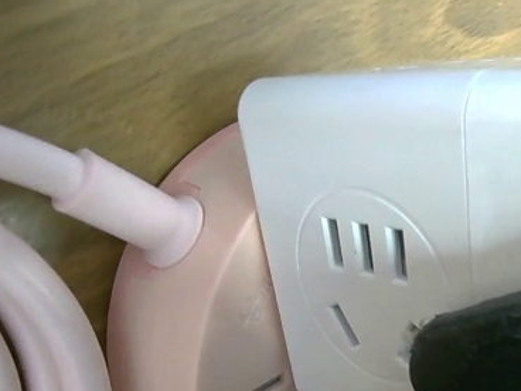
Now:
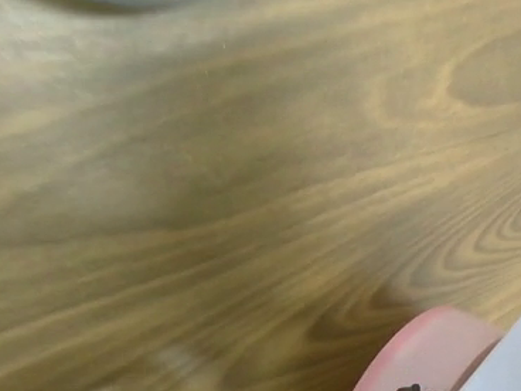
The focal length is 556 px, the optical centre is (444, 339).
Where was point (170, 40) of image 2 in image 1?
out of view
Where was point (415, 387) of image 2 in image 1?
moved
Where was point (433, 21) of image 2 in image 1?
out of view
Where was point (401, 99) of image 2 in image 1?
[394, 31]
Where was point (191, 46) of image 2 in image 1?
out of view
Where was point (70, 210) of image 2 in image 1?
out of view
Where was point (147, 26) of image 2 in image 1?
out of view
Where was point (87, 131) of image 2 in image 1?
out of view
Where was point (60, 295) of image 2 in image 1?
out of view
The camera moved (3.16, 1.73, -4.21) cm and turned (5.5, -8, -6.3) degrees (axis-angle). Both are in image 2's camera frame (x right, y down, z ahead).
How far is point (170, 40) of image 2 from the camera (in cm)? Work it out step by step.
Same point in image 1: out of view, so can't triangulate
Estimated depth ≈ 14.1 cm
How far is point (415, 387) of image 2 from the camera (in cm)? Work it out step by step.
Same point in image 1: it moved, so can't triangulate
Estimated depth ≈ 14.2 cm
